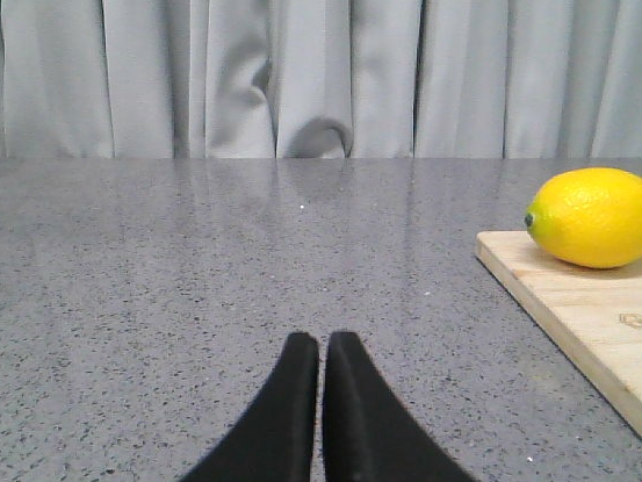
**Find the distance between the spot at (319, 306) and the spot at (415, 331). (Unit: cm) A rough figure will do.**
6 centimetres

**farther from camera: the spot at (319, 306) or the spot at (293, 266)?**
the spot at (293, 266)

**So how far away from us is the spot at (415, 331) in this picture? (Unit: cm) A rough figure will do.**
33 centimetres

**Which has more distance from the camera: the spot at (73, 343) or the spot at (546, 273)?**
the spot at (546, 273)

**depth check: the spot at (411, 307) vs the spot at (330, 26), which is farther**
the spot at (330, 26)

